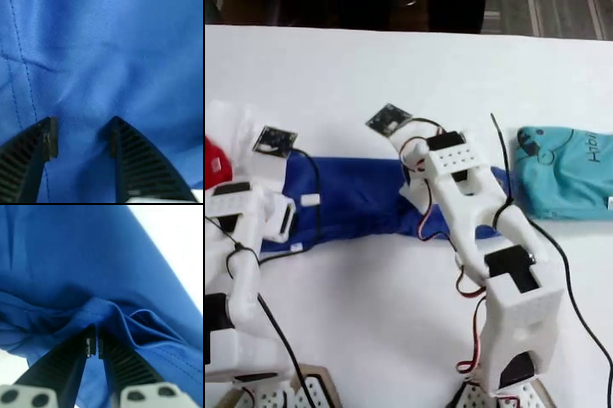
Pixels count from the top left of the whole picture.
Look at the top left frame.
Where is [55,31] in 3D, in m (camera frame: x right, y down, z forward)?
(-0.020, -0.030, 0.115)

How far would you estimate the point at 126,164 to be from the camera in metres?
0.099

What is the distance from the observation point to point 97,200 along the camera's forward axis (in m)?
0.134

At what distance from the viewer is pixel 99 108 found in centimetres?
12.1

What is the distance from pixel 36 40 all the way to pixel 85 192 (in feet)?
0.247

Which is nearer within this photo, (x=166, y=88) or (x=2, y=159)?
(x=2, y=159)

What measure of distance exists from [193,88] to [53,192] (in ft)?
0.267

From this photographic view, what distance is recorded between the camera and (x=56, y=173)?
0.130 meters

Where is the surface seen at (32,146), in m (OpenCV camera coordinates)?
(-0.028, 0.018, 0.107)

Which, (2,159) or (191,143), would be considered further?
(191,143)

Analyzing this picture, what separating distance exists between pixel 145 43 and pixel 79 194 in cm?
7.7

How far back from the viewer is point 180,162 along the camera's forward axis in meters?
0.133

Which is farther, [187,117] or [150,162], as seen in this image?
[187,117]

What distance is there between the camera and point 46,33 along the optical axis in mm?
114

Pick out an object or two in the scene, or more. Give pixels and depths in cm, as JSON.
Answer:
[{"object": "blue shirt", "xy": [130, 33], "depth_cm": 11.9}]

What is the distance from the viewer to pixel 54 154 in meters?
0.119

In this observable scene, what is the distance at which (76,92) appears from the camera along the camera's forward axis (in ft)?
0.395
